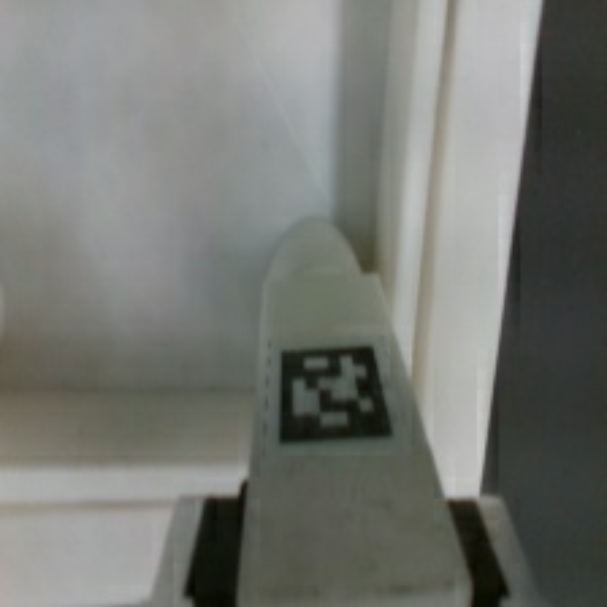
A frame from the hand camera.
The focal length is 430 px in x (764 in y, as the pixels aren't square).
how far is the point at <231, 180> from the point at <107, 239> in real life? Roughly 4.1 cm.
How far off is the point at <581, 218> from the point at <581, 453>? Roughly 5.6 cm.
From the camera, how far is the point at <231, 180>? Roughly 13.4 cm.
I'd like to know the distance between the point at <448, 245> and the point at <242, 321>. Roughly 6.8 cm.
